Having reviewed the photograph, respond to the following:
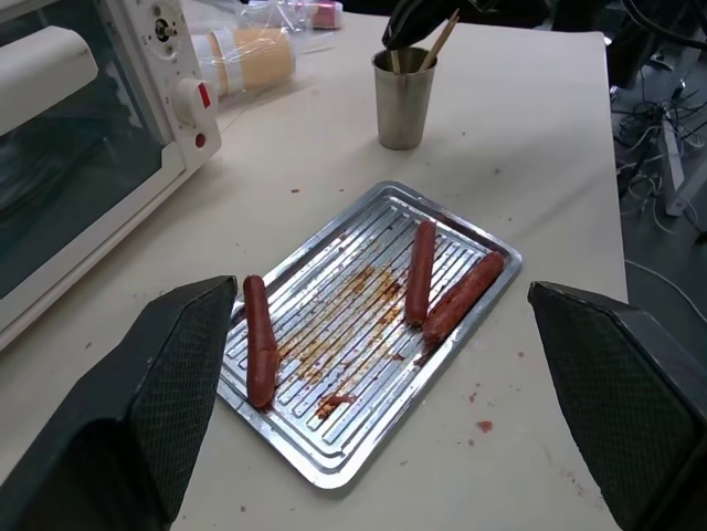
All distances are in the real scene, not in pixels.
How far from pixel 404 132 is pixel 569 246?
18.6cm

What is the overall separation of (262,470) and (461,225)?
0.223 metres

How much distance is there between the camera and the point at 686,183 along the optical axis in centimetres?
143.8

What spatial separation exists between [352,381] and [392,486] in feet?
0.208

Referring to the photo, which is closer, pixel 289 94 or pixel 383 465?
pixel 383 465

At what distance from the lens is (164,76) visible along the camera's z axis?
322 millimetres

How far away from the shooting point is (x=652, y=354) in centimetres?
6.6

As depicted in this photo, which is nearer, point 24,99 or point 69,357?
point 24,99

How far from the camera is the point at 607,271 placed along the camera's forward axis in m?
0.312

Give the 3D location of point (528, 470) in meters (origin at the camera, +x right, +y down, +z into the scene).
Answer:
(0.090, 0.106, 0.223)

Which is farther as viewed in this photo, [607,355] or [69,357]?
[69,357]

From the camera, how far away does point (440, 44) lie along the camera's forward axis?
0.380m

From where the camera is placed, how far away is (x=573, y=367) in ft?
0.276

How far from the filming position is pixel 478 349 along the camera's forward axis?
0.274 m

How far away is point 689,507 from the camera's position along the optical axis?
60 mm

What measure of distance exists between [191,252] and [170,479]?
0.305 m

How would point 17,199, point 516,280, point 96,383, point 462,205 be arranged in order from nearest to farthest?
point 96,383
point 17,199
point 516,280
point 462,205

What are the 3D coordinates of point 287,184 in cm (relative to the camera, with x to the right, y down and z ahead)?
(-6.1, -7.6, 40.5)

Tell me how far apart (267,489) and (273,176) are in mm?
278

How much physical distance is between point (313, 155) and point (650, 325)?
392mm

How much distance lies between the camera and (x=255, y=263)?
339mm

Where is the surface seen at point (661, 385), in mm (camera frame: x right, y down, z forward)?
(44, 17, 62)

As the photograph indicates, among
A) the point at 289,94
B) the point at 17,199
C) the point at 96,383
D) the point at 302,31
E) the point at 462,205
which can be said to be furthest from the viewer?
the point at 302,31
